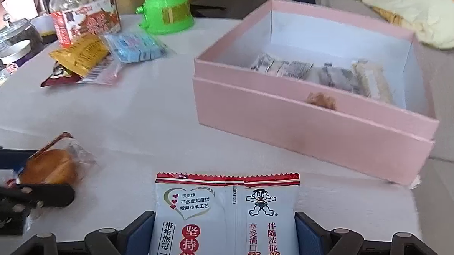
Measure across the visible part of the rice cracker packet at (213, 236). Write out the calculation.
Real span ≈ 6.4 cm
Edges: (151, 236), (296, 236)
Span in pixels = 296 − 151 = 145 px
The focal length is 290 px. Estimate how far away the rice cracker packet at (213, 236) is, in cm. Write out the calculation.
Distance = focal length × real span / span in pixels = 290 × 6.4 / 145 = 12.8 cm
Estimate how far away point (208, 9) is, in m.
1.939
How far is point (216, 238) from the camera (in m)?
0.122
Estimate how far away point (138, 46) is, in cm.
35.5
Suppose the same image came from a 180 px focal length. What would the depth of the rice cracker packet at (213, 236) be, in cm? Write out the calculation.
Distance = focal length × real span / span in pixels = 180 × 6.4 / 145 = 7.9 cm
